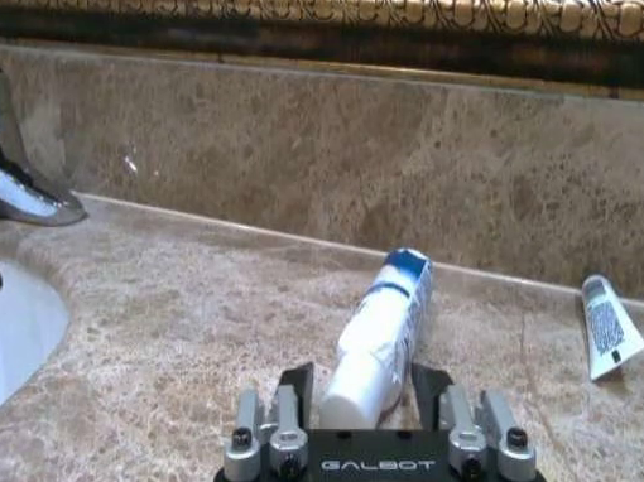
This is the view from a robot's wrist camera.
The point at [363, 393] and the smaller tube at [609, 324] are 0.179 meters apart.
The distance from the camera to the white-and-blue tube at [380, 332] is 0.226 meters.
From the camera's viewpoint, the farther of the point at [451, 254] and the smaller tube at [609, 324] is the point at [451, 254].
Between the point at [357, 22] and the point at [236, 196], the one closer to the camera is the point at [357, 22].
